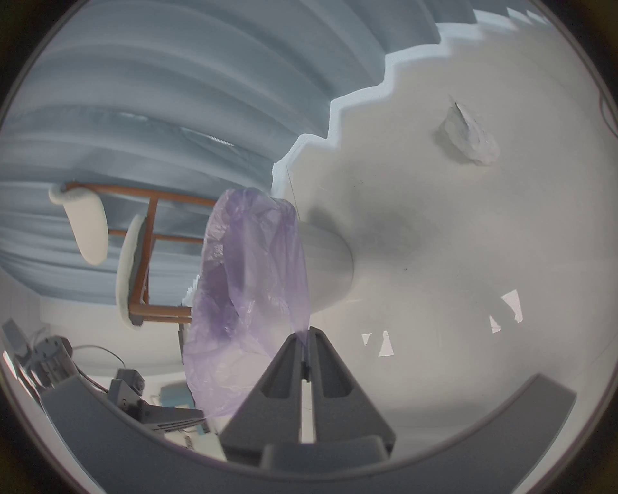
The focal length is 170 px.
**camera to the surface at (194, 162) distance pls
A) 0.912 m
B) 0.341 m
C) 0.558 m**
B) 0.341 m

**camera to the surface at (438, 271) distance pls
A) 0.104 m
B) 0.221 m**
B) 0.221 m

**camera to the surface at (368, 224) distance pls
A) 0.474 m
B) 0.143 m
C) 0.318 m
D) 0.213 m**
C) 0.318 m

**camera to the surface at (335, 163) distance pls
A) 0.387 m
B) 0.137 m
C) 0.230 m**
A) 0.387 m

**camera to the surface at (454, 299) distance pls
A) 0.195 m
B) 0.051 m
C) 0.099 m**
A) 0.195 m

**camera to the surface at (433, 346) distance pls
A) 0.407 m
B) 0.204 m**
B) 0.204 m

